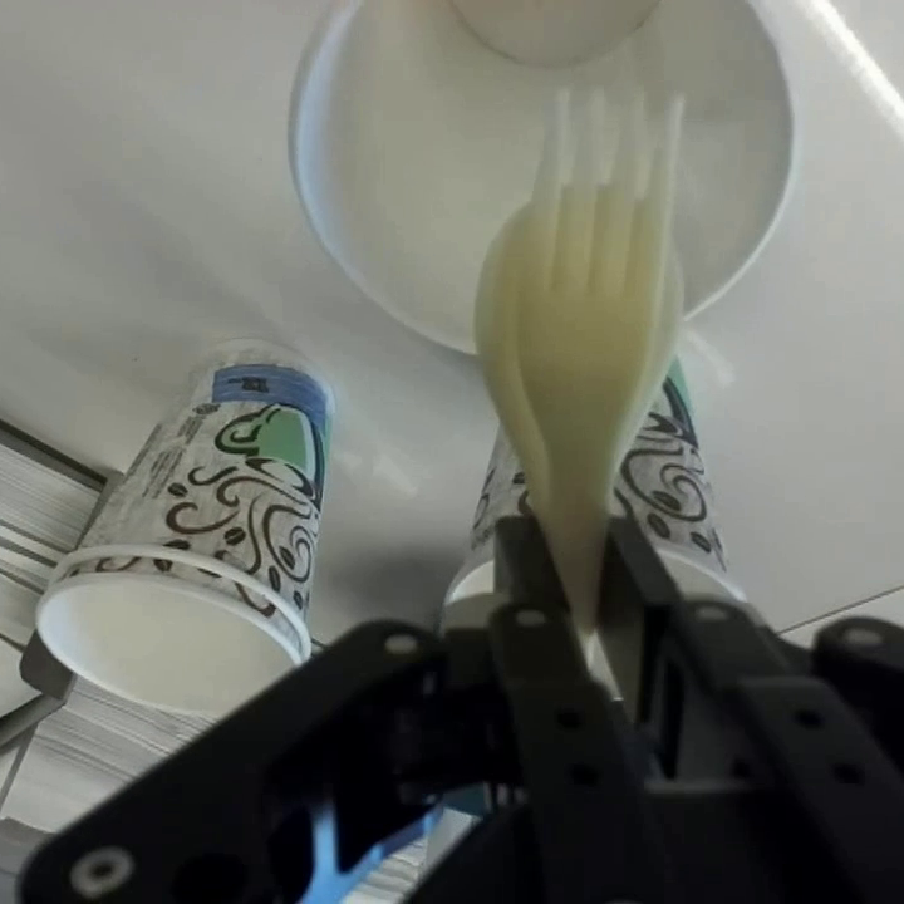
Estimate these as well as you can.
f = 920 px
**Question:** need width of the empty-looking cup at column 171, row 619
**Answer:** 7.3 centimeters

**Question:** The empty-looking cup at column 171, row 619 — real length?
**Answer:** 13.2 centimeters

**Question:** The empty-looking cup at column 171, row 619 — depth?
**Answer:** 29.1 centimeters

